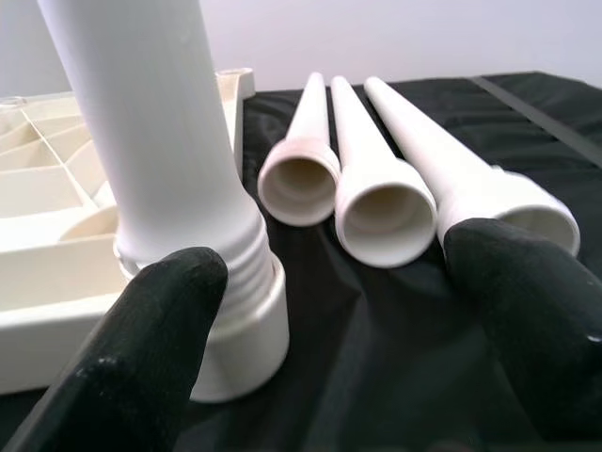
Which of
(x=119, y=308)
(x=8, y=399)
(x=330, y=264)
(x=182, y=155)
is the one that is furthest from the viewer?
(x=330, y=264)

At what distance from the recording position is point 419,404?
134 millimetres

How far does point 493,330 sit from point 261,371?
93 millimetres

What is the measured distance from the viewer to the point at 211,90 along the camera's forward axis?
0.344 ft

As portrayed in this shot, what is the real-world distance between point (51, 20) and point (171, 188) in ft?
0.152

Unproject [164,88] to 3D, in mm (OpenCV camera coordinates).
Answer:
(-34, -33, 93)

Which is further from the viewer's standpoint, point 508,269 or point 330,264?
point 330,264

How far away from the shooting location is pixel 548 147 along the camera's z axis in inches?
13.51

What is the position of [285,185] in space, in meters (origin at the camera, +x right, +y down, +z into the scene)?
(-0.012, -0.024, 0.263)

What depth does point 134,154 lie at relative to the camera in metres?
0.099

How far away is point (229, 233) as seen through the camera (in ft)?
0.381

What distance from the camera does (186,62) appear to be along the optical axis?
0.096m

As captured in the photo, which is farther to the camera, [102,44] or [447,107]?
[447,107]

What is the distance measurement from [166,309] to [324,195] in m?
0.199

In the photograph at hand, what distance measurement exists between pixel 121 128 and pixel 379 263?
0.147 meters

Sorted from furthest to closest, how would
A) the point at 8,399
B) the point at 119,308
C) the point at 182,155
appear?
1. the point at 8,399
2. the point at 182,155
3. the point at 119,308

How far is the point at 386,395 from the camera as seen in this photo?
13.8 cm

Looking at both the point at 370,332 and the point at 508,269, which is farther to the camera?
the point at 370,332

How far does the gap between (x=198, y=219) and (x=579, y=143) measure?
0.370 meters

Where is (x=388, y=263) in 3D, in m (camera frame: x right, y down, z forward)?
(0.046, 0.022, 0.204)

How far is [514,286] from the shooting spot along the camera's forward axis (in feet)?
0.231

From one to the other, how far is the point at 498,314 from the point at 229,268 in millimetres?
74

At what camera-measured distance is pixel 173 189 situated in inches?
4.14
